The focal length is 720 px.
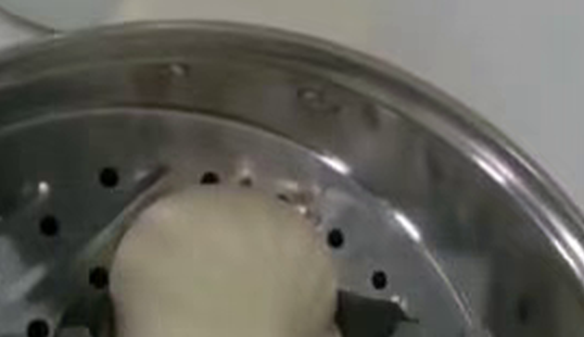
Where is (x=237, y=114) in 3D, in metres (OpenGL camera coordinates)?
(-0.019, 0.018, -0.241)

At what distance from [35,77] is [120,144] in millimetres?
43

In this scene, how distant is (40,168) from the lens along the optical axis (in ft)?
0.719

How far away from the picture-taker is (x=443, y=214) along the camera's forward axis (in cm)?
24.7

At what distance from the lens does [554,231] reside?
220 millimetres

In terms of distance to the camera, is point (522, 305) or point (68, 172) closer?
point (68, 172)

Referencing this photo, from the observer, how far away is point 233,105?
237 millimetres

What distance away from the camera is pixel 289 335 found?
8.92 inches

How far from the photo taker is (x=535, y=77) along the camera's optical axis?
50.9 centimetres

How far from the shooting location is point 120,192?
0.762ft

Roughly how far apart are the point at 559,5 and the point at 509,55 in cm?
6.2

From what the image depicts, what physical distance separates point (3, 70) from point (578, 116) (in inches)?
16.99

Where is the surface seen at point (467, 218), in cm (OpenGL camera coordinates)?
(5.6, -1.6, -24.1)

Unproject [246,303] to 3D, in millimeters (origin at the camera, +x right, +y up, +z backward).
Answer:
(-15, -42, -226)

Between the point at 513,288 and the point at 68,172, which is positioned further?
the point at 513,288

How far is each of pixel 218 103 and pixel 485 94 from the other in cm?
29.6

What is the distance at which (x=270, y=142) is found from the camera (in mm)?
253

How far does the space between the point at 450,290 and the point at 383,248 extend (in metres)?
0.032

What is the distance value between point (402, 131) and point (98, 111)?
0.095 meters

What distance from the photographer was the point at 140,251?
228mm
